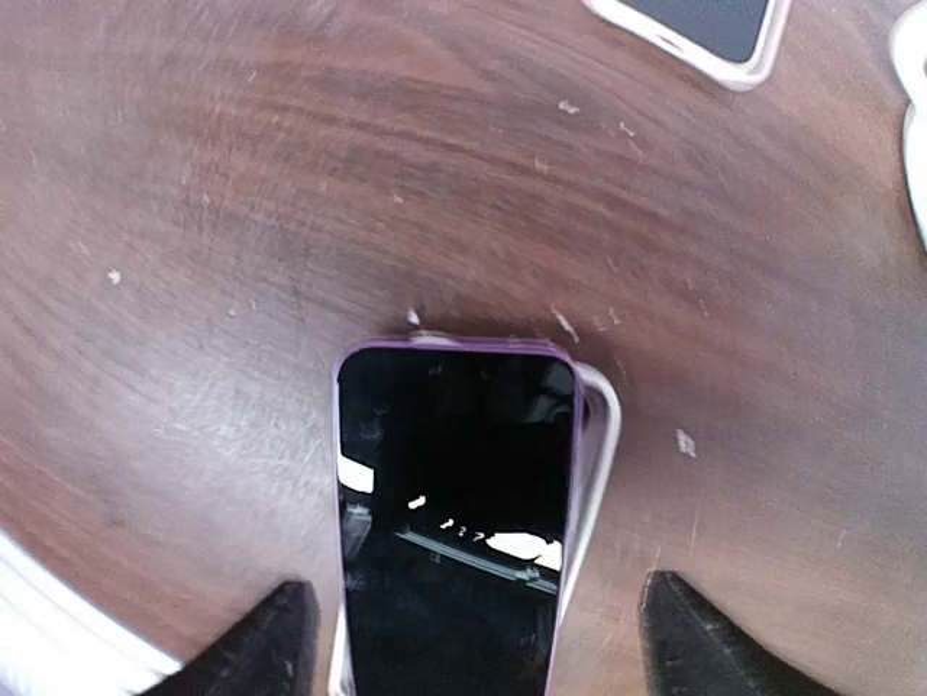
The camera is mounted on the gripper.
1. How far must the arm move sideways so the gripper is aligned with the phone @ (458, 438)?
Left 0.5 cm
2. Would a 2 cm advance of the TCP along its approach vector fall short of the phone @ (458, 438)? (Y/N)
Y
